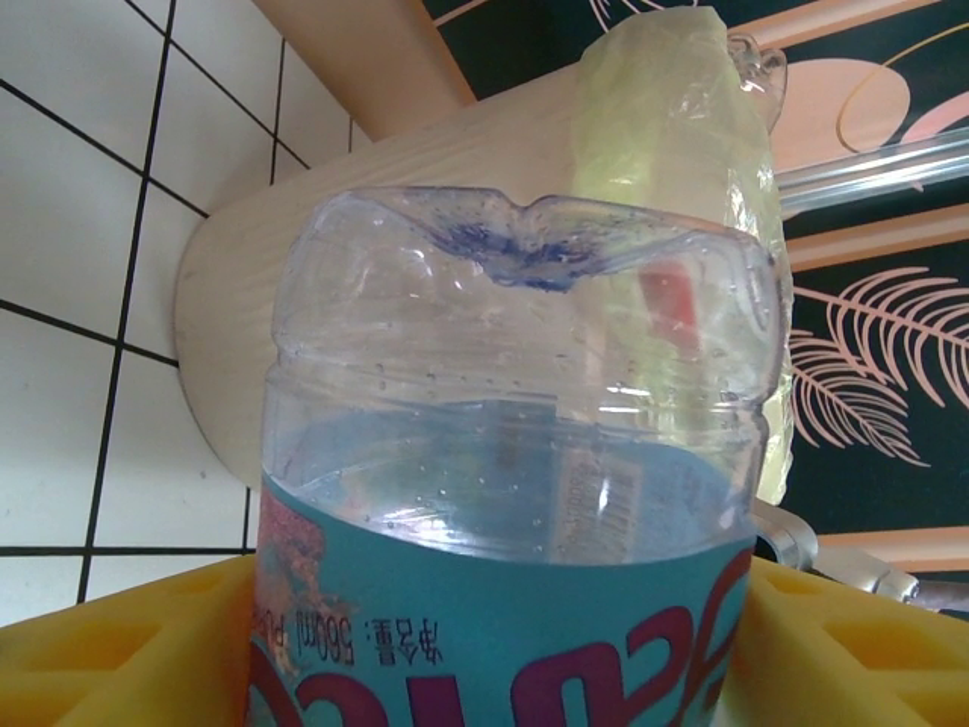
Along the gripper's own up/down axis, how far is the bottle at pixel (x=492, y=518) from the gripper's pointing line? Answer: Up: 28 millimetres.
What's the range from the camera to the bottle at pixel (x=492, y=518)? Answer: 66 millimetres.
